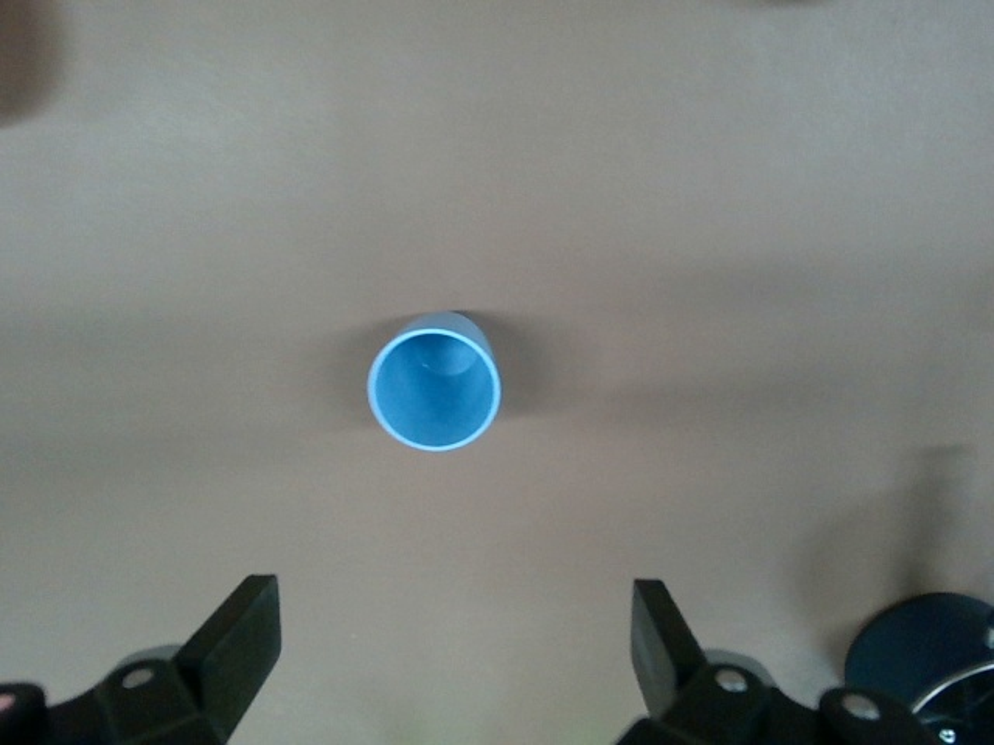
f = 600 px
Depth aside, aligning with the light blue cup located at (432, 388) needs a move of 37 mm to the left and 16 mm up.
The along-axis distance from the fingertips to the light blue cup located at (432, 388) works out to 289 mm.
